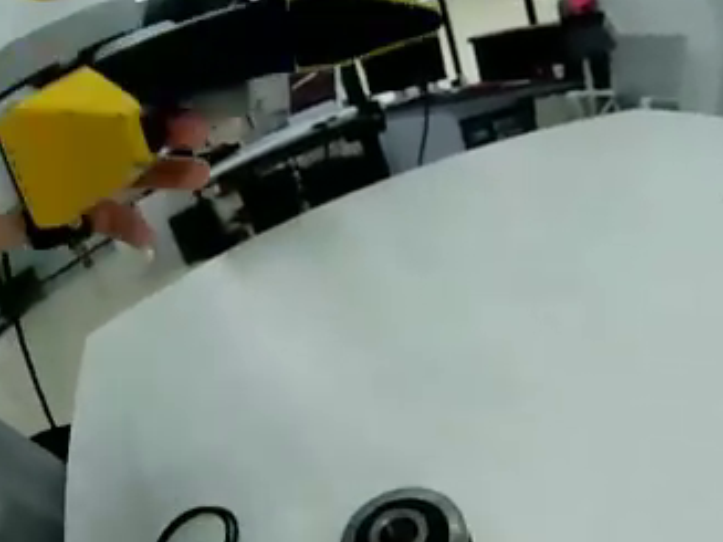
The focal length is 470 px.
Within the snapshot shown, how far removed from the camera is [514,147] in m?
0.691

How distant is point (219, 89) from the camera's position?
5.89 inches

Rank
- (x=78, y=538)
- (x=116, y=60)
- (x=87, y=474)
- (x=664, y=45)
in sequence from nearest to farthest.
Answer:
(x=116, y=60) < (x=78, y=538) < (x=87, y=474) < (x=664, y=45)

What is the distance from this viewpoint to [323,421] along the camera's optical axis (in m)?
0.222

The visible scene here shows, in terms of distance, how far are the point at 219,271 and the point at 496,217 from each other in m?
0.308

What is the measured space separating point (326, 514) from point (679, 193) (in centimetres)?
42.0

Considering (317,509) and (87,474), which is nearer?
(317,509)

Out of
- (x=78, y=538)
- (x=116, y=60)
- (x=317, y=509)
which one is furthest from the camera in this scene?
(x=78, y=538)

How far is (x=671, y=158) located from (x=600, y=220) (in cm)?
25.5

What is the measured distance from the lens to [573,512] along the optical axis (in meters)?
0.132

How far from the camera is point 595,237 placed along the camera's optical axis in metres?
0.322

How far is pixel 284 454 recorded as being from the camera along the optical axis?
0.209 m

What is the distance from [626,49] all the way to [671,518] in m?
2.423

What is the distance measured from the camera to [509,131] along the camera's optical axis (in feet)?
6.781

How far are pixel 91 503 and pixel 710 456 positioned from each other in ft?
1.035

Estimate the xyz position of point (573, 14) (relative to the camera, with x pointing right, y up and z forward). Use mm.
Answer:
(974, 1374, 1955)

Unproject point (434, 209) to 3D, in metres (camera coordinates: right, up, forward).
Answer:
(0.074, 0.066, 0.485)

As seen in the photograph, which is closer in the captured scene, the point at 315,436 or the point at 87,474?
the point at 315,436

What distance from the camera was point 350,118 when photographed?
66.3 cm

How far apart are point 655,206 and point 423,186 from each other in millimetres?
296

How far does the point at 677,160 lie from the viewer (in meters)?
0.475

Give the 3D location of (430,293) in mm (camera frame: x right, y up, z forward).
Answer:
(46, -15, 312)
